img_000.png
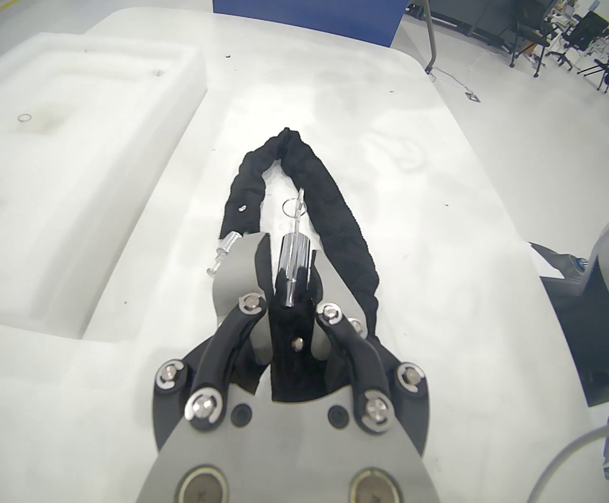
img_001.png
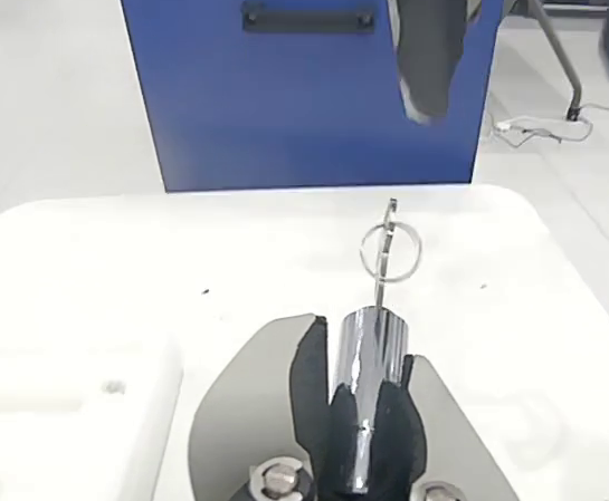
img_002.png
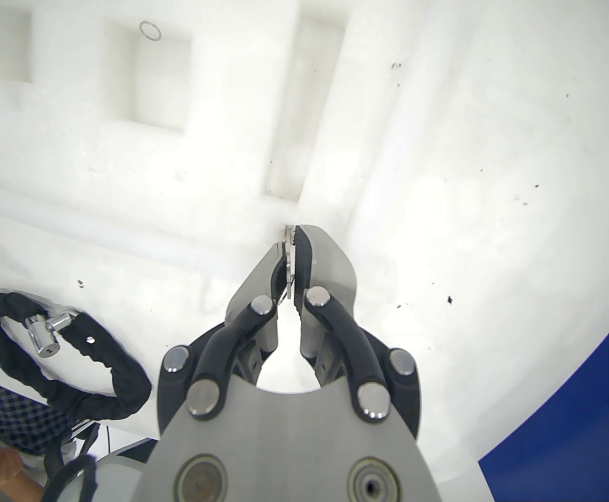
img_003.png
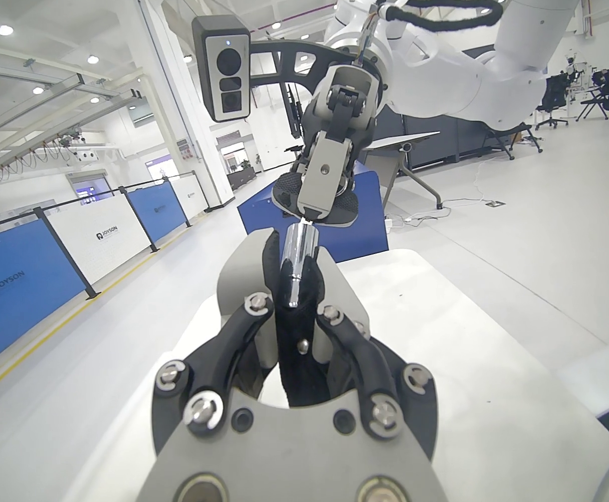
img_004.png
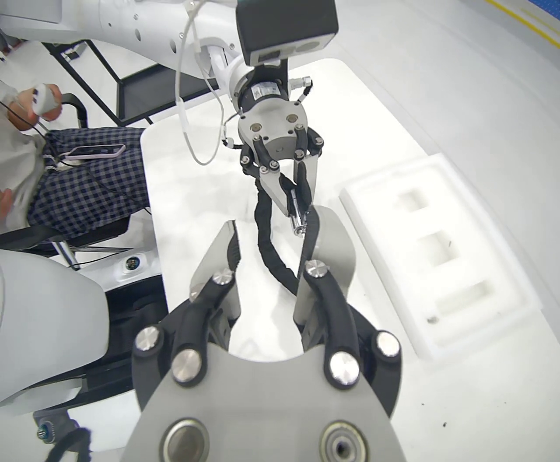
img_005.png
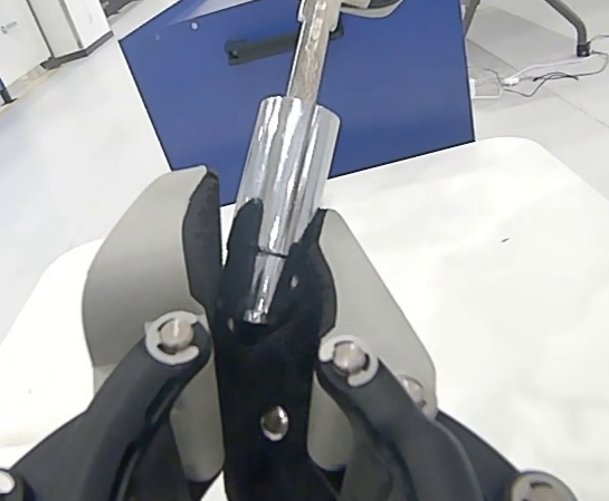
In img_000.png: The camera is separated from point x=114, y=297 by 14 cm.
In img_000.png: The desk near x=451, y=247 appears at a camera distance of 21 cm.
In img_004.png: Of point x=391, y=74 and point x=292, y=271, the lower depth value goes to point x=292, y=271.
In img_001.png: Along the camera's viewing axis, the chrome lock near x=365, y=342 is 12 cm out.
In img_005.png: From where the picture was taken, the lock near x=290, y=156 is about 12 cm away.
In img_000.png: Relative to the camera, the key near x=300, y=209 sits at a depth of 19 cm.
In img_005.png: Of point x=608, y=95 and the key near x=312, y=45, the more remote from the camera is point x=608, y=95.
